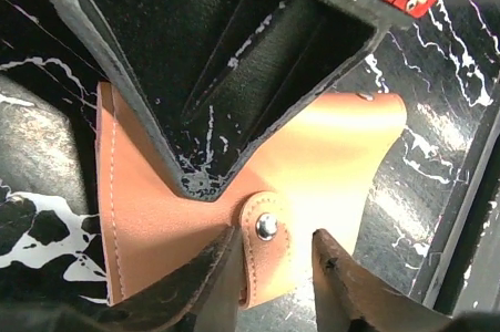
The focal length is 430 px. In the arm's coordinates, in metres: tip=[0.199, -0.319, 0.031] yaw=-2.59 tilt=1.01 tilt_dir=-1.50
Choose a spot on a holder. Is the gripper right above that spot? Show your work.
Holder: pixel (157, 213)
Where the gripper would land: (268, 237)
Error right in the image ≈ -0.039 m
Error up in the image ≈ 0.010 m
Image right, in the arm's axes = (cos(yaw), sin(yaw)) = (cos(-2.59), sin(-2.59)) = (-0.852, -0.524)
Image up, in the arm's axes = (-sin(yaw), cos(yaw)) = (0.524, -0.852)
Move = error right × image right + error up × image up = -0.039 × (-0.852, -0.524) + 0.010 × (0.524, -0.852) = (0.038, 0.012) m
Target = tip + move = (0.199, -0.319) + (0.038, 0.012) = (0.237, -0.307) m
Distance to move = √(0.038² + 0.012²) = 0.040 m
Lined up (within 0.02 m)? 0.040 ≥ 0.02, so no
